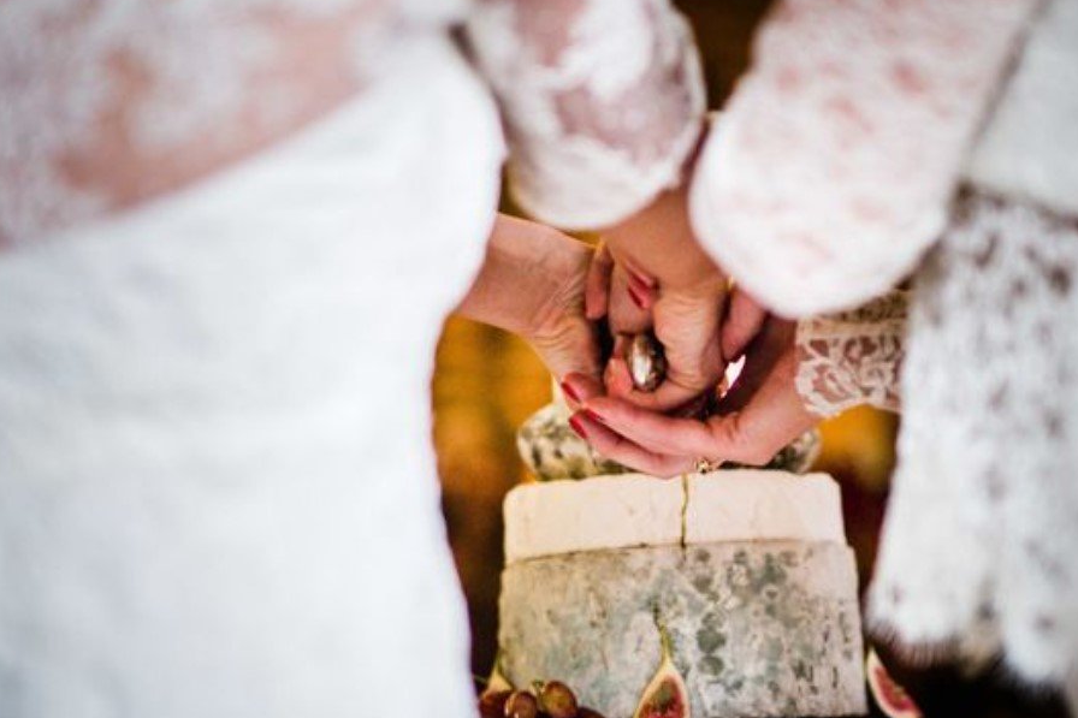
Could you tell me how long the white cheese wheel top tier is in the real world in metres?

approximately 0.21 metres

